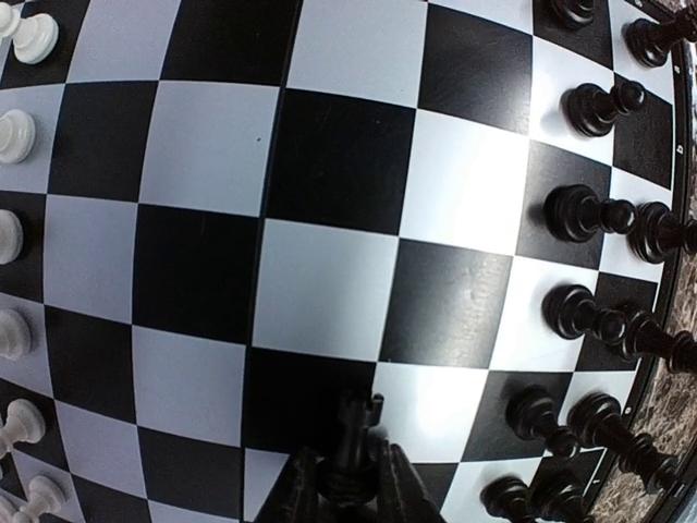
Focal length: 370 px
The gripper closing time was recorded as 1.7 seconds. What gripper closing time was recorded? The recorded gripper closing time was 1.7 seconds.
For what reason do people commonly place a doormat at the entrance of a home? A doormat allows people to wipe dirt and moisture from their shoes before entering.
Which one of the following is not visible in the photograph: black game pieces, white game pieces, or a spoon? Spoon
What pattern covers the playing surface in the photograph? A black and white checkered pattern
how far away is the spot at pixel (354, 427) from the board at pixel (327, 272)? Roughly 0.037 m
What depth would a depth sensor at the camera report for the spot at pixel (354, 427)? Roughly 0.082 m
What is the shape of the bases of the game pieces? Round
